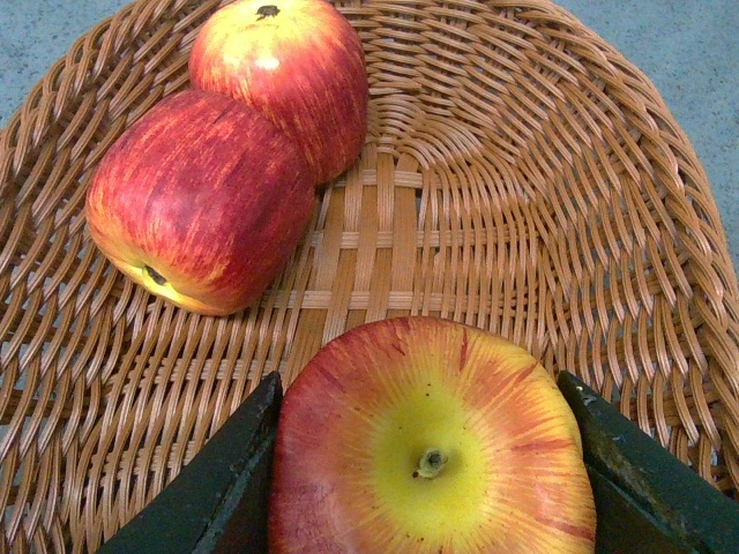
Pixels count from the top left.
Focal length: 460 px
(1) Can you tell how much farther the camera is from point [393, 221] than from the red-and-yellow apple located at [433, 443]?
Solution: 12.7 centimeters more distance.
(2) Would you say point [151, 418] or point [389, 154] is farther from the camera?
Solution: Point [389, 154] is deeper.
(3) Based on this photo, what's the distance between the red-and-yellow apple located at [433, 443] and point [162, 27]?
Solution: About 19.3 centimeters, straight-line.
